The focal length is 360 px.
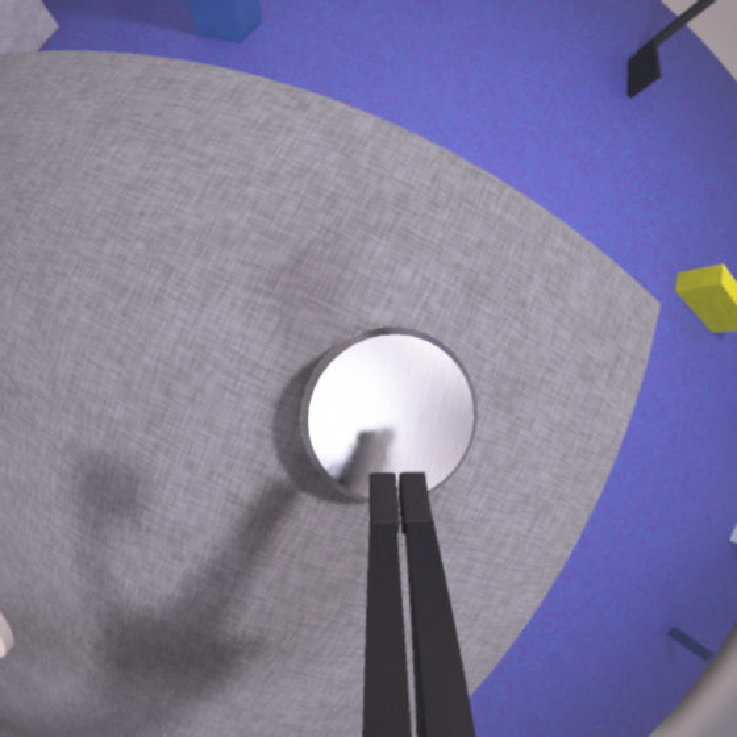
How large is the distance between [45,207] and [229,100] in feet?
0.482

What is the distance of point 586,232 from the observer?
43.50 inches

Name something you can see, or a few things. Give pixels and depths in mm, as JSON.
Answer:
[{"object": "can", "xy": [388, 409], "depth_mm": 162}]

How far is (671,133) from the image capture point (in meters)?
1.207

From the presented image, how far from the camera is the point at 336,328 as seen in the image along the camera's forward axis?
192mm

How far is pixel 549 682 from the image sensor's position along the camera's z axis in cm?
117.4

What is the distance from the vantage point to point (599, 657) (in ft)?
3.996

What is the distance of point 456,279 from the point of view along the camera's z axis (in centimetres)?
20.1

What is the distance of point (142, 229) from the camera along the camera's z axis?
0.573 ft

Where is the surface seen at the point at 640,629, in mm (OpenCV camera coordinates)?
(1536, 1476, 1259)

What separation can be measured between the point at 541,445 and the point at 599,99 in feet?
6.129

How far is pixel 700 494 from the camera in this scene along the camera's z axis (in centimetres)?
126.9

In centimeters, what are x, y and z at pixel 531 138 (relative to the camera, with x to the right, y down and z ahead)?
(60.3, -85.2, 106.8)

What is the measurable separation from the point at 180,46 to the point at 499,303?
5.222 feet

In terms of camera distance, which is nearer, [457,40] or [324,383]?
[324,383]

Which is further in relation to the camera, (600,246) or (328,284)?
(600,246)

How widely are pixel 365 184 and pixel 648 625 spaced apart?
8.228 ft
